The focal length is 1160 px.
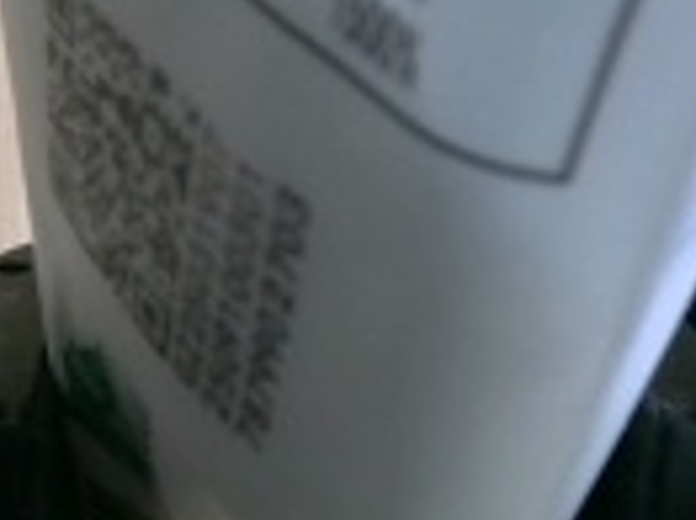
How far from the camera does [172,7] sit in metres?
0.056

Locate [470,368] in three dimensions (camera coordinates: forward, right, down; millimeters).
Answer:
(56, 6, 5)

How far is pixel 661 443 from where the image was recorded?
79mm

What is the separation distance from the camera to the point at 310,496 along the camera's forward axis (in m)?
0.066

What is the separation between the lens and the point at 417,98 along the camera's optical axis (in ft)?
0.163

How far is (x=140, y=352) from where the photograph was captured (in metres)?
0.071

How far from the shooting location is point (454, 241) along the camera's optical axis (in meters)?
0.052

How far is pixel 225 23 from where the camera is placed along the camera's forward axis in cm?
5.5

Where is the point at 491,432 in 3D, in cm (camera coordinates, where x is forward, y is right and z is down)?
(5.8, 0.7, 0.8)

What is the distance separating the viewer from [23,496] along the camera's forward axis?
0.072m

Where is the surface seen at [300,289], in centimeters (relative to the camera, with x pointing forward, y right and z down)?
(5.9, -0.3, 0.1)

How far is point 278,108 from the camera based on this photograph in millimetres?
55
